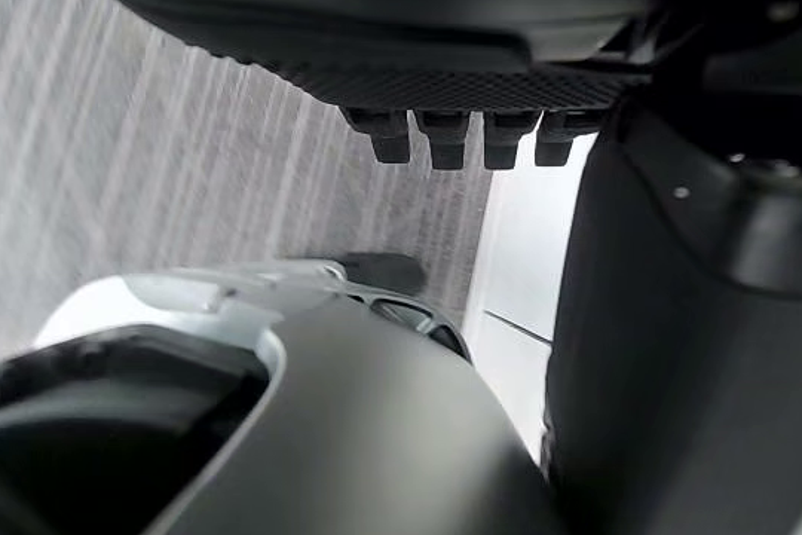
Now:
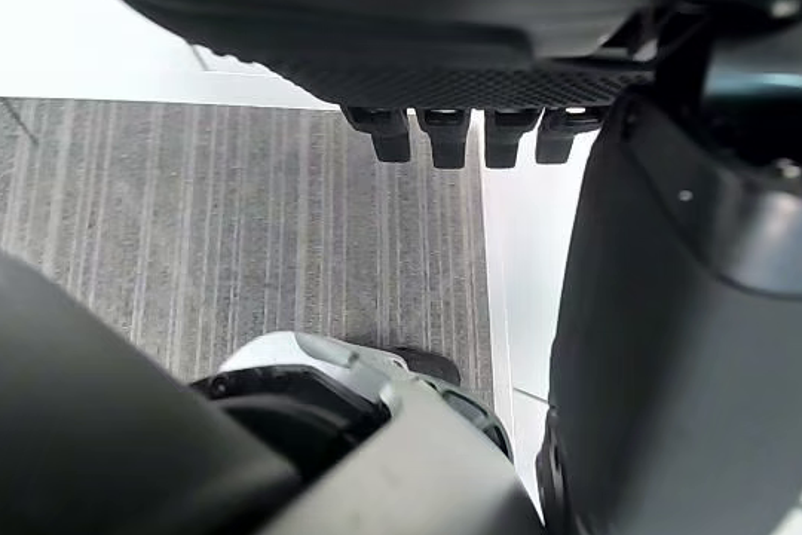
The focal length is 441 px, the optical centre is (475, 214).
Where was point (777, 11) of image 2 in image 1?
moved
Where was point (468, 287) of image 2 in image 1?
[466, 203]
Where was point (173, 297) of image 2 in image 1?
[164, 134]
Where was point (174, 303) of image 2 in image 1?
[164, 140]
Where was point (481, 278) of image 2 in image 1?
[482, 197]
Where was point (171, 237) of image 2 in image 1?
[174, 72]
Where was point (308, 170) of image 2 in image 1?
hidden
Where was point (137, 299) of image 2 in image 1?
[128, 126]
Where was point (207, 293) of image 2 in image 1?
[198, 138]
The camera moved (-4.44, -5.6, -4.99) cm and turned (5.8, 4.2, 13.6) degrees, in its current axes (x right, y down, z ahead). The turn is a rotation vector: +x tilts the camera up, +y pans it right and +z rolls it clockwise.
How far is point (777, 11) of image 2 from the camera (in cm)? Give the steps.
Same point in image 1: it moved, so can't triangulate
Depth by eye ≈ 4.6 cm
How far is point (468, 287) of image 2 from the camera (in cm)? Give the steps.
Same point in image 1: (466, 203)
Lens distortion: small
With the camera's turn undone = (466, 203) rotated by (-5.8, -4.2, -13.6) degrees = (437, 254)
Parallax in y = 254 - 287 = -33 px
Pixels from centre = 254 - 214 = 40 px
Depth = (focal length · move down - pixels from centre · move ahead) / parallax = (441 · (-5.6) - 40 · (-4.99)) / (-33) = (-2469.6 - (-199.6)) / (-33) = -2270 / (-33) = 68.8 cm
